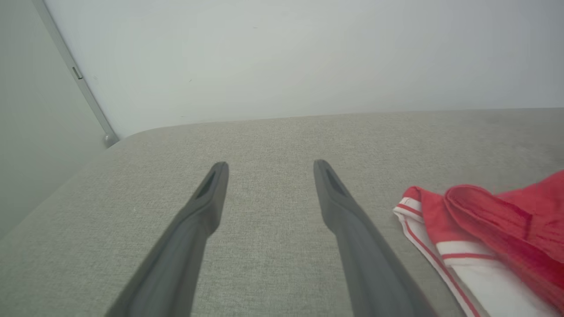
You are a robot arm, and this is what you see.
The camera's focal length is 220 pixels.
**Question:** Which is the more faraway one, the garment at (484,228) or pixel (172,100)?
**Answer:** Pixel (172,100).

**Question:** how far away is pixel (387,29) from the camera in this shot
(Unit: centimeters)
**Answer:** About 52.0 cm.

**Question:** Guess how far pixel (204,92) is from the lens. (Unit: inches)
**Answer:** About 25.9 in.

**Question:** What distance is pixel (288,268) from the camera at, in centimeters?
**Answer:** About 18.6 cm.

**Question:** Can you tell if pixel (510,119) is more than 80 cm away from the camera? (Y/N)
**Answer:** N.

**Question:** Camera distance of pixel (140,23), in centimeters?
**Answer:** About 55.9 cm.

